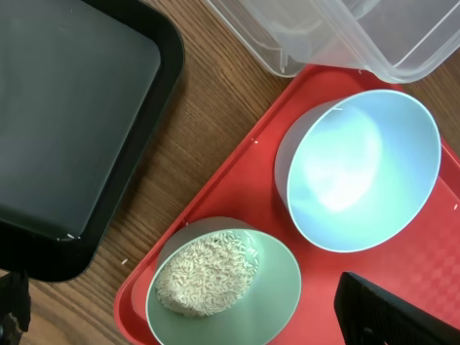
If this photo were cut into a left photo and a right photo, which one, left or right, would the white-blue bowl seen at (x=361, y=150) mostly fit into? right
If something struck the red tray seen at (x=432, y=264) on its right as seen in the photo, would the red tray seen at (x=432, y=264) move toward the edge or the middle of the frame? the middle
